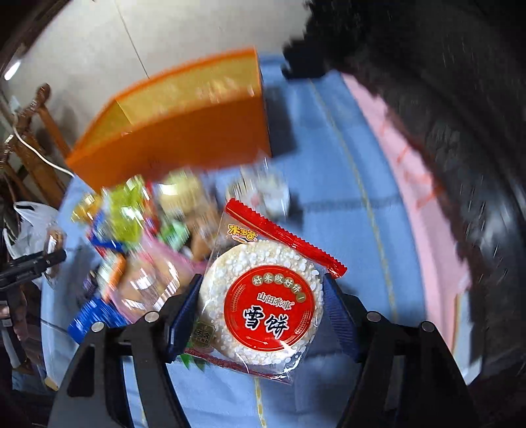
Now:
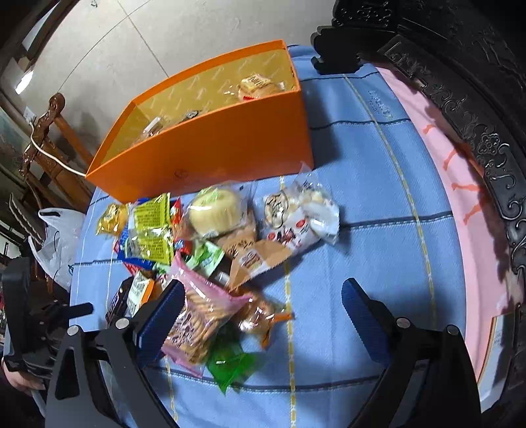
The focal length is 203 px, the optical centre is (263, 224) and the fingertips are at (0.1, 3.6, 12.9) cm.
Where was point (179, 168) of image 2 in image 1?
[153, 157]
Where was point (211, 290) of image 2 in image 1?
[178, 262]
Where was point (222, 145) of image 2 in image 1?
[192, 135]
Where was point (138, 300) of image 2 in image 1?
[109, 277]
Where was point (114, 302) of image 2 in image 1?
[85, 286]
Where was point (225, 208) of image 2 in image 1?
[190, 190]
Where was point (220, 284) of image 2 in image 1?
[185, 256]
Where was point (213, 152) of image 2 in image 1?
[183, 142]
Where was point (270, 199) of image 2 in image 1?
[230, 183]
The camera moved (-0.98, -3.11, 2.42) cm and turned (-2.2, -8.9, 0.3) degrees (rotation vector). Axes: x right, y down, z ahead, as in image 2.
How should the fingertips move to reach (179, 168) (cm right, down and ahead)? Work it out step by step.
Match in image 1: (153, 157)
Lens distortion: too large to triangulate
Estimated depth ~ 23.2 cm
Right of the camera ~ -10.5 cm
Down from the camera ~ -7.1 cm
Offset = (right, down, depth) - fingertips = (-10.5, -7.1, 23.2) - (0.1, 3.6, 12.9) = (-10.6, -10.7, 10.3) cm
If I closed now, would that point be between the fingertips? no
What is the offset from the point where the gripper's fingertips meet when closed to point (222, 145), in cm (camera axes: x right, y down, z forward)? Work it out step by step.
Match in image 1: (192, 135)
Lens distortion: too large to triangulate
Estimated depth ~ 20.2 cm
Right of the camera ~ -4.4 cm
Down from the camera ~ -8.5 cm
Offset = (right, down, depth) - fingertips = (-4.4, -8.5, 20.2) - (0.1, 3.6, 12.9) = (-4.5, -12.1, 7.3) cm
If I closed now, would that point be between the fingertips? no
